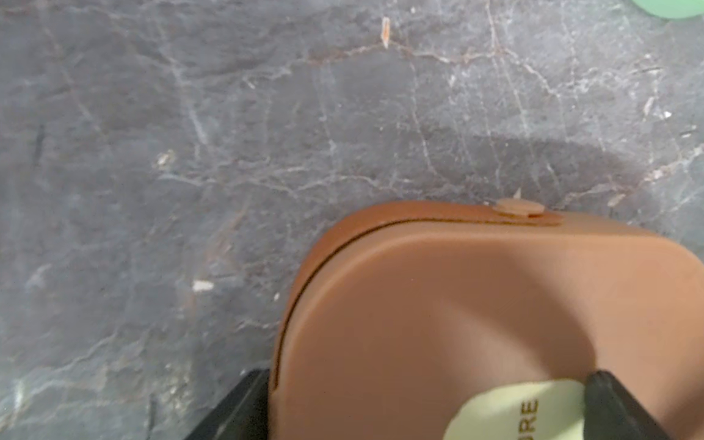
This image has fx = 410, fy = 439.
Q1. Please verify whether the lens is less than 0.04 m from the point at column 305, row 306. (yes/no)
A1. no

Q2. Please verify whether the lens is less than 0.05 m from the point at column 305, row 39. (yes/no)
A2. no

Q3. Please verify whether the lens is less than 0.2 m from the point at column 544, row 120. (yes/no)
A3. yes

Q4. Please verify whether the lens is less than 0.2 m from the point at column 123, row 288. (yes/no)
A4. yes

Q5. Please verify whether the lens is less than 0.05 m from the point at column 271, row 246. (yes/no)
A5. no

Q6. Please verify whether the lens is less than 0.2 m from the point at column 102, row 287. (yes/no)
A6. yes

